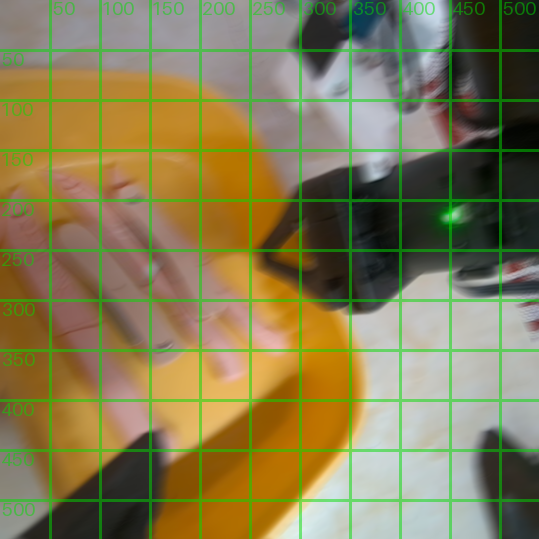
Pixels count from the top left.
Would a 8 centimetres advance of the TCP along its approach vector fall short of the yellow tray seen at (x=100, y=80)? yes
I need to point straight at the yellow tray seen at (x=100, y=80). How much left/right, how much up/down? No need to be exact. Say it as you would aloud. twelve centimetres left, nine centimetres up
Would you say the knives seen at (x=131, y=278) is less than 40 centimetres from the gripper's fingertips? yes
